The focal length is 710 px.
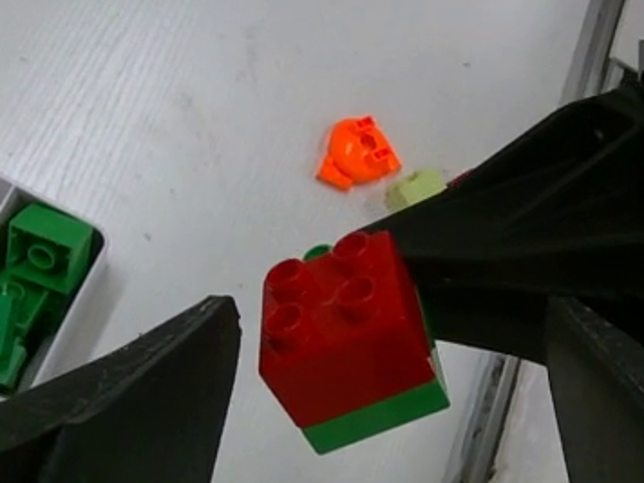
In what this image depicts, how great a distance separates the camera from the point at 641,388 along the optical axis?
0.287 feet

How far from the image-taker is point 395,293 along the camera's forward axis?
0.470ft

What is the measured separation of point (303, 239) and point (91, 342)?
0.143 meters

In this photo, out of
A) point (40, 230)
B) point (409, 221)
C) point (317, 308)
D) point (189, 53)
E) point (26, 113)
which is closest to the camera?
point (317, 308)

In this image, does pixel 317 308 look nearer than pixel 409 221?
Yes

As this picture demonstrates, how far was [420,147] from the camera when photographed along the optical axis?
20.15 inches

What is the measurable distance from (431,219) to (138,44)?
34.8 centimetres

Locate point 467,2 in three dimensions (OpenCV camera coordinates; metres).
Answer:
(0.114, -0.188, 0.544)

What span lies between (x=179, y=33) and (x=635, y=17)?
14.96 inches

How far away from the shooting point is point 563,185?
16.3 centimetres

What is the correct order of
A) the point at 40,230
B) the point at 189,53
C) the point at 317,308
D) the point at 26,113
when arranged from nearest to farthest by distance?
1. the point at 317,308
2. the point at 40,230
3. the point at 26,113
4. the point at 189,53

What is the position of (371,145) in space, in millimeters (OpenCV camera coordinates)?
(35, -66, 490)

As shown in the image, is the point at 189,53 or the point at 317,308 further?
the point at 189,53

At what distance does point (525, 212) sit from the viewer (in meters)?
0.164

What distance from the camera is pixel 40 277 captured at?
0.364 meters

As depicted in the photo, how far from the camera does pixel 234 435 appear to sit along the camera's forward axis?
445 millimetres

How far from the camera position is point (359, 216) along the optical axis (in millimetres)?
490

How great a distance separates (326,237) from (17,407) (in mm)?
389

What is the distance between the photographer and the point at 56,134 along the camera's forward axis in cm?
44.7

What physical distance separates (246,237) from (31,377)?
0.511ft

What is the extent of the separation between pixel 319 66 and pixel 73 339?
0.784ft

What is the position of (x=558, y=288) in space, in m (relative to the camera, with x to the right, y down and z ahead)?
(0.052, 0.010, 0.151)

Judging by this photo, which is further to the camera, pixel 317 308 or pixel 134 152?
pixel 134 152
